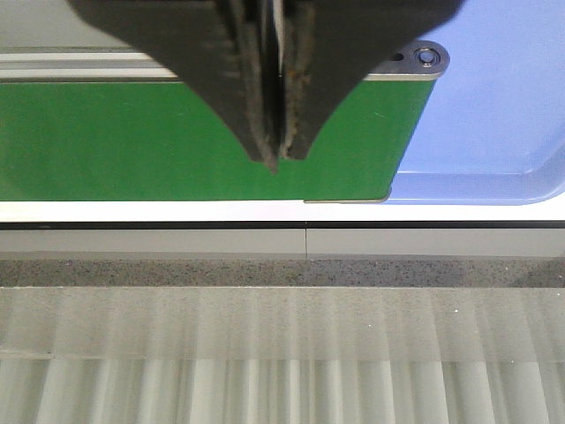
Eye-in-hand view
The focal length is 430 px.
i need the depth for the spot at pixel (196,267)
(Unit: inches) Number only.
22.5
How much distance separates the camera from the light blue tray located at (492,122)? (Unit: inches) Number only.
15.8
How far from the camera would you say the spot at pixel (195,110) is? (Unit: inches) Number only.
11.5
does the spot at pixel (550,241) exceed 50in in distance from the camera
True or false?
false
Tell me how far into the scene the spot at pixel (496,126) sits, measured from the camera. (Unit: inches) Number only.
16.0
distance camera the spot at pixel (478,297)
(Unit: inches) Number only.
23.2
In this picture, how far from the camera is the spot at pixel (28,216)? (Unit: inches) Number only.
21.5
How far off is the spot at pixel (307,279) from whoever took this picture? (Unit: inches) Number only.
22.1
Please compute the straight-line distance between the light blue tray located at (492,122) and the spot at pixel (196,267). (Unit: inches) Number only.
15.0
